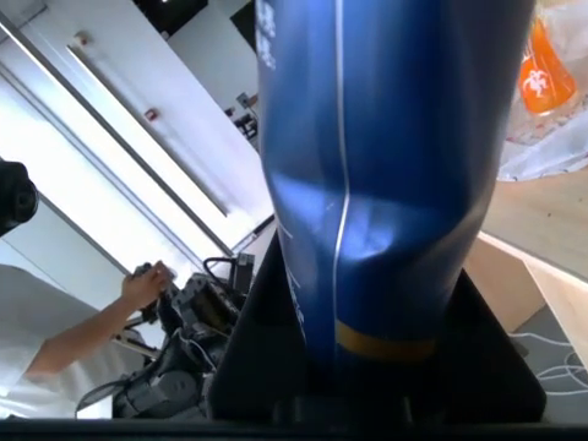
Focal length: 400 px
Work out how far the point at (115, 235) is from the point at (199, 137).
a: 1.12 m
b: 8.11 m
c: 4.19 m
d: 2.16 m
a
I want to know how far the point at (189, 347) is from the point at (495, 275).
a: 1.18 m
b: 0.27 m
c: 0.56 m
a
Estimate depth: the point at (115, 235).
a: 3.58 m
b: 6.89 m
a
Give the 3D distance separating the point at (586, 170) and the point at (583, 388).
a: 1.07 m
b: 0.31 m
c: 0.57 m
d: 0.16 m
a
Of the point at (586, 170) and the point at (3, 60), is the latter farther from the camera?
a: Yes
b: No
a
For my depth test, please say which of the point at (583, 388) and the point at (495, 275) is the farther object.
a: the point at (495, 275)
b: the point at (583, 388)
a
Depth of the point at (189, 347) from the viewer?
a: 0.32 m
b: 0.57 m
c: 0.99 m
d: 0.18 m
b
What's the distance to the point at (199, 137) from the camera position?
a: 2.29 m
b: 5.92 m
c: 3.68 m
c
